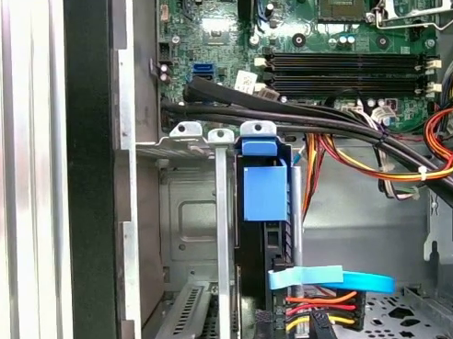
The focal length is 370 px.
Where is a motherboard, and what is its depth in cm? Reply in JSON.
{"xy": [286, 21], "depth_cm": 31.6}
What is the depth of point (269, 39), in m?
0.314
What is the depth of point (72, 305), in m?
0.154
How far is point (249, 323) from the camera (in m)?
0.179
